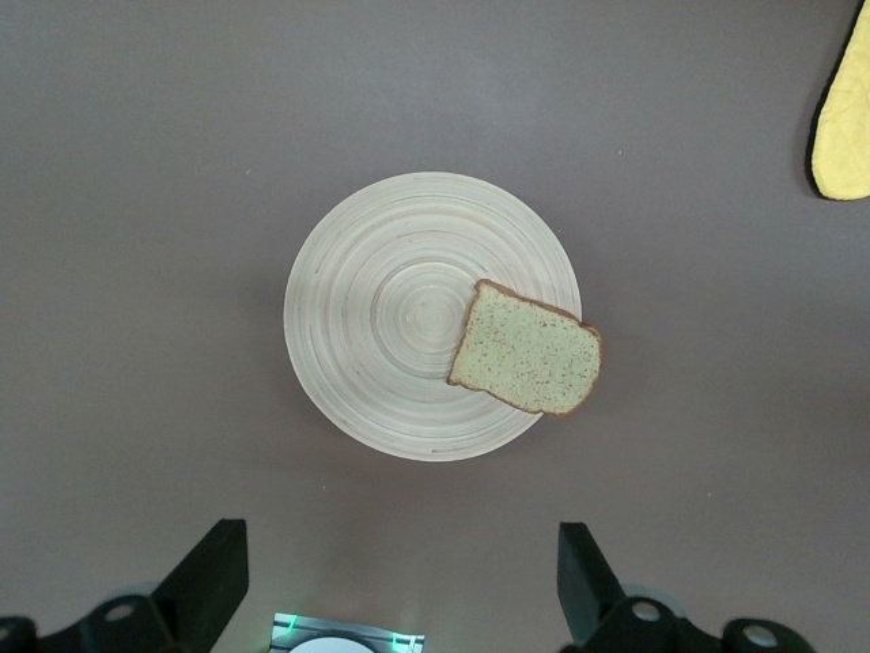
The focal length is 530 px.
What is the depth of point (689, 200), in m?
0.54
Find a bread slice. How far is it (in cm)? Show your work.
Pixel: (526, 353)
Edges: (465, 330), (596, 377)
Size in pixels = √((596 - 465)² + (377 - 330)²) = 139 px
Real size ≈ 13.8 cm
Depth = focal length × real size / size in pixels = 530 × 13.8 / 139 = 52.6 cm
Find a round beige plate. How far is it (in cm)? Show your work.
Pixel: (385, 275)
Edges: (371, 446), (483, 182)
Size in pixels = √((483 - 371)² + (446 - 182)²) = 287 px
Real size ≈ 30.0 cm
Depth = focal length × real size / size in pixels = 530 × 30.0 / 287 = 55.4 cm
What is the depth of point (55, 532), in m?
0.64
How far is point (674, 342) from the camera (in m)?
0.57
